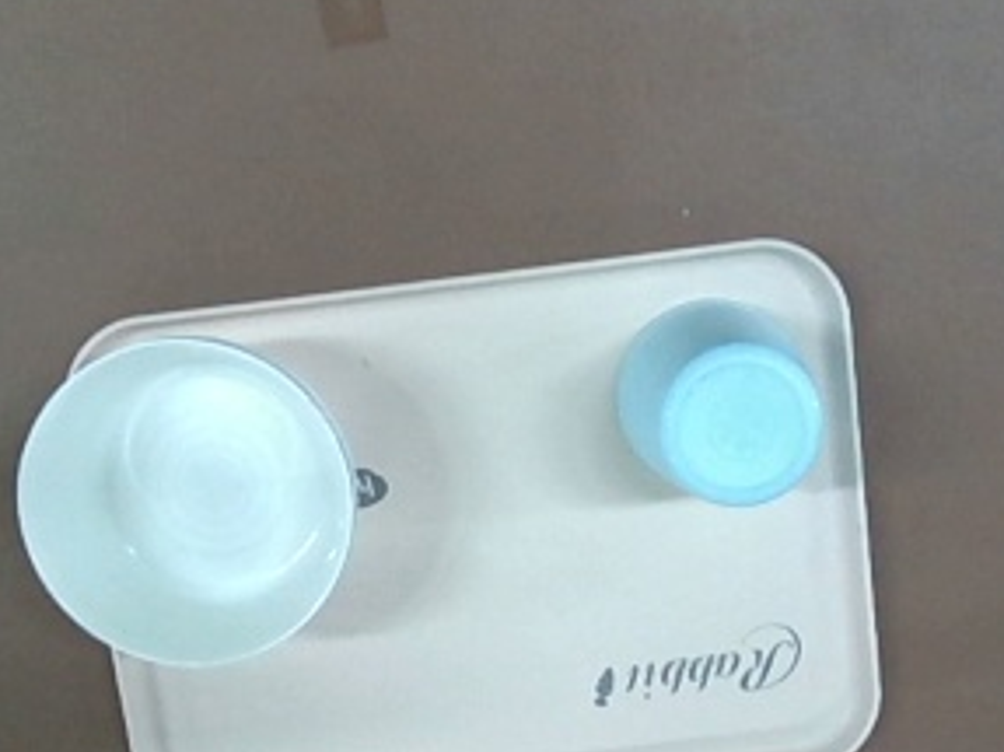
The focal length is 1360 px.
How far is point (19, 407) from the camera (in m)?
0.534
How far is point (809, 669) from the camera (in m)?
0.561
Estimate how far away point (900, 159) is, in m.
0.526
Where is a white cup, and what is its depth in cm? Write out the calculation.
Position in the image: (187, 477)
Edge pixels: (19, 503), (355, 503)
Apparent span = 355 - 19 = 336 px
Actual span: about 11.9 cm
Depth = focal length * actual span / apparent span = 1360 * 11.9 / 336 = 48.2 cm
